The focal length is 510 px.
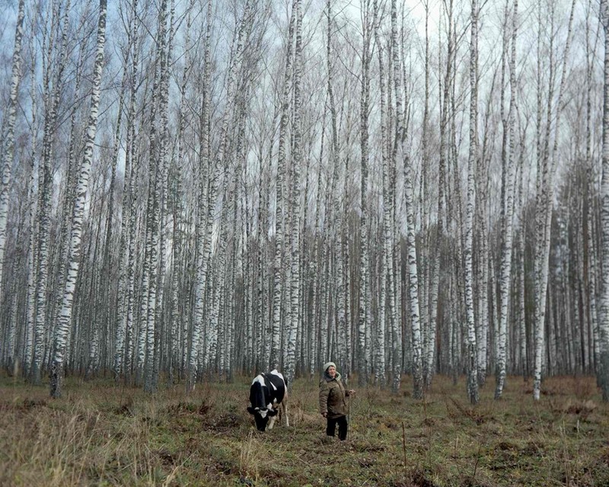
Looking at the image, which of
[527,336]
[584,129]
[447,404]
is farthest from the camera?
[527,336]

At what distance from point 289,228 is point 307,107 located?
872 cm

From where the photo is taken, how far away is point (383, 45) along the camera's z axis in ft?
62.1

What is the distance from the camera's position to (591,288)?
22.2 meters

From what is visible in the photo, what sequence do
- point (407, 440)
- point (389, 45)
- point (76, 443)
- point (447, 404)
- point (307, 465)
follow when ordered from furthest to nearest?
1. point (389, 45)
2. point (447, 404)
3. point (407, 440)
4. point (307, 465)
5. point (76, 443)

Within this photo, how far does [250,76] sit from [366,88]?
4620mm

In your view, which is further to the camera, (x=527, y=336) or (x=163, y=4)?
(x=527, y=336)

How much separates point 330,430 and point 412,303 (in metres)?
5.46

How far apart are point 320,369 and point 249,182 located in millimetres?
11307

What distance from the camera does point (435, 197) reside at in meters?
27.3

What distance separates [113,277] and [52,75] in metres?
19.8

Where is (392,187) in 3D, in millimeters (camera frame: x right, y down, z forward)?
(3311, -2122, 19062)

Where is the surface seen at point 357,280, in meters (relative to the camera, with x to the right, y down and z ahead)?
(2.73, 1.93, 26.16)

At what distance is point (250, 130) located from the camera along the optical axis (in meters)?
23.7

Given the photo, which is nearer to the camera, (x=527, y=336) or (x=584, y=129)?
(x=584, y=129)

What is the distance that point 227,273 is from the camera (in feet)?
82.7

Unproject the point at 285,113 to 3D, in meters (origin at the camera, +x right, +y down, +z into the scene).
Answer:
(-0.55, -3.68, 14.38)

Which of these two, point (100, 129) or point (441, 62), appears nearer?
point (441, 62)

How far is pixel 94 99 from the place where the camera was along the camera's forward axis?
1102cm

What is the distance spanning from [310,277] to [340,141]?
27.8 ft

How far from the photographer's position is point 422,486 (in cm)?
588

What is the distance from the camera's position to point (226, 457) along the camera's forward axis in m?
6.54

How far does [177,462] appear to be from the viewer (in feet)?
19.1
